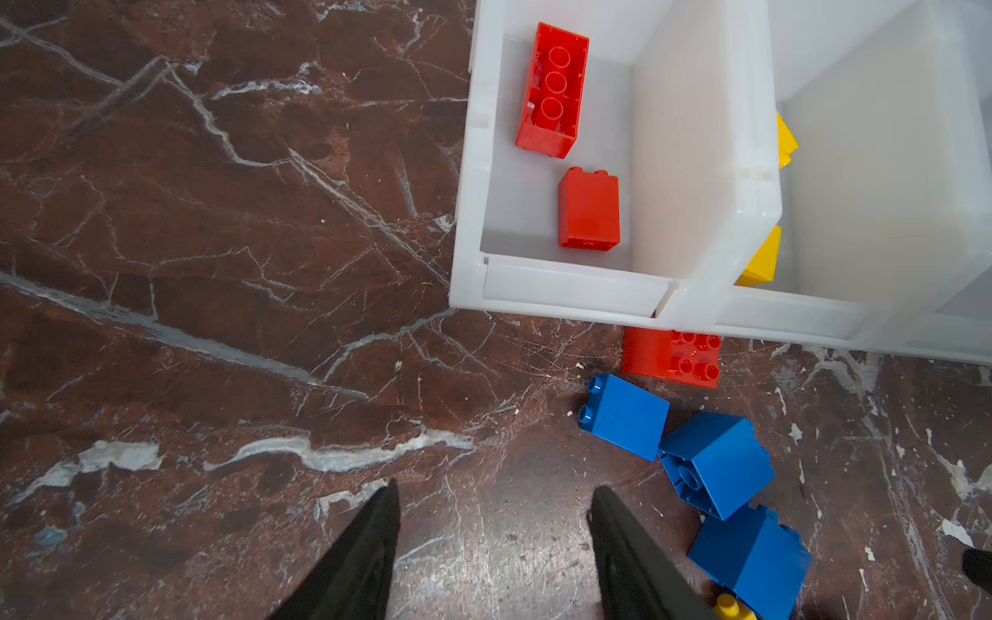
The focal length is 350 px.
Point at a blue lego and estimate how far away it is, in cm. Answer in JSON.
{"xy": [714, 459], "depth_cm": 17.6}
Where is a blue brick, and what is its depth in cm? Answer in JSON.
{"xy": [749, 552], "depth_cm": 17.3}
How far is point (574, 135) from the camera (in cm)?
19.5
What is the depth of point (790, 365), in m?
0.228
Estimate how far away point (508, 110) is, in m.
0.216
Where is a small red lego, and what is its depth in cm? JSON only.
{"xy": [587, 190], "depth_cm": 20.0}
